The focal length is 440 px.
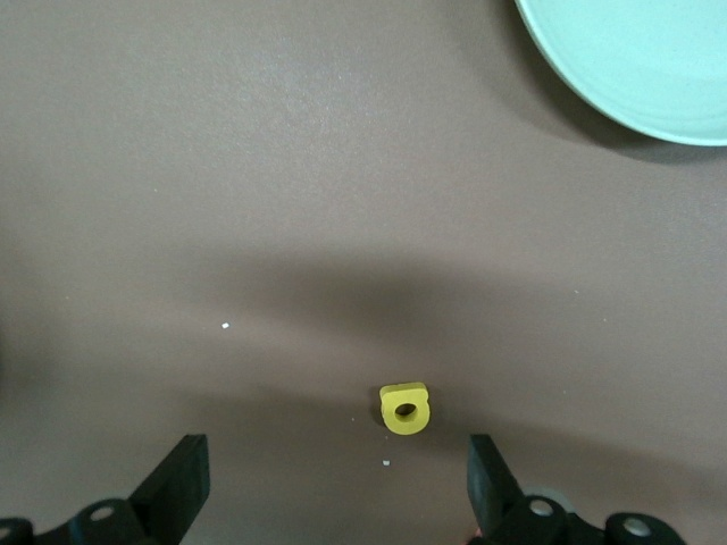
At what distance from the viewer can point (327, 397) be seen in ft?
0.746

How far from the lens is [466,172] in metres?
0.210

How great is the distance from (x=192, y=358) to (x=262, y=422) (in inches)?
1.93

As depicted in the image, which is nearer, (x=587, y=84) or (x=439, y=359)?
(x=587, y=84)

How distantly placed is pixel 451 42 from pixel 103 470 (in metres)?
0.273

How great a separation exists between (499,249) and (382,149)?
75mm

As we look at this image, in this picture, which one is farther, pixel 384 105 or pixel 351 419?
pixel 351 419

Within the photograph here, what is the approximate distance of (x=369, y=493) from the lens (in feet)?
0.783

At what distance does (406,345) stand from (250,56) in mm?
155

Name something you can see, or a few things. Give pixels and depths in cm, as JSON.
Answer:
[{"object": "pale green plate", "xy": [635, 68], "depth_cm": 19.9}]

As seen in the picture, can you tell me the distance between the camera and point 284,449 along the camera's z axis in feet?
0.758

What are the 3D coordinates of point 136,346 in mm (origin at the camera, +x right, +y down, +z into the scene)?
(-114, 34, 217)

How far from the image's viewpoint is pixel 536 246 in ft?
0.717

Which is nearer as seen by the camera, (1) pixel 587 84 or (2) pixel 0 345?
(1) pixel 587 84

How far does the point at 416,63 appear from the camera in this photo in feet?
0.656

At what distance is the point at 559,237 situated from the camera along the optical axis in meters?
0.218

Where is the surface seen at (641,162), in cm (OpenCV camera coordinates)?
(13.4, -5.6, 21.3)

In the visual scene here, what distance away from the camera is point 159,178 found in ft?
0.666
